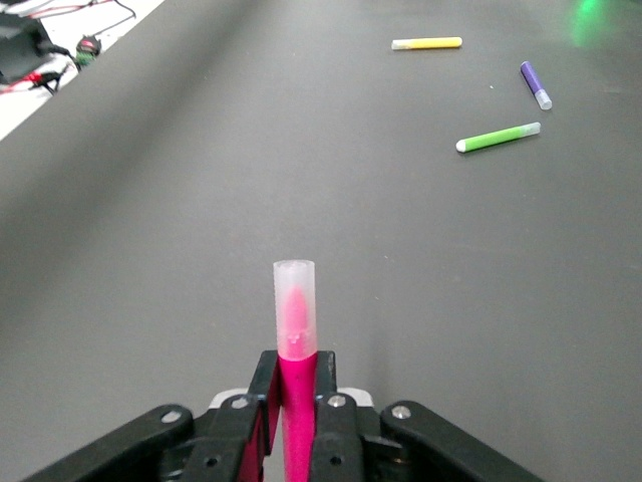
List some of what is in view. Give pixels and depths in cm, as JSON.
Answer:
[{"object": "pink marker", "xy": [294, 311], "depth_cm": 14.0}]

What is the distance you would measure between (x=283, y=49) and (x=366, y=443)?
0.728m

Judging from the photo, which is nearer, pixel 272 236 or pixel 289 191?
pixel 272 236

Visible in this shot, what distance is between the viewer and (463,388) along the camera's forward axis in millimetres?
310

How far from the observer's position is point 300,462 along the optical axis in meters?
0.149

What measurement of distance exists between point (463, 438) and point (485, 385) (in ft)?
0.789

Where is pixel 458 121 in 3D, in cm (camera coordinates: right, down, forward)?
(19.5, -17.9, 55.9)

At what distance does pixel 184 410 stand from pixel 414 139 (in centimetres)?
48.5

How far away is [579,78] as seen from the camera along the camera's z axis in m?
0.645

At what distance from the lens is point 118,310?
1.155 ft

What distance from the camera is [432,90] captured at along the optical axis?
2.006 ft

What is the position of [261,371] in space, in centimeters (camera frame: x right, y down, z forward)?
(-2.4, 4.7, 14.6)

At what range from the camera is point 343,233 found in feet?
1.367

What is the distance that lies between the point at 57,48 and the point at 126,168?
373mm

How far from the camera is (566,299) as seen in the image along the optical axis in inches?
14.36

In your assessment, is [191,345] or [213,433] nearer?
[213,433]

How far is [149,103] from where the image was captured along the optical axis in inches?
22.86

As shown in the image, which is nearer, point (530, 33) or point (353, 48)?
point (353, 48)
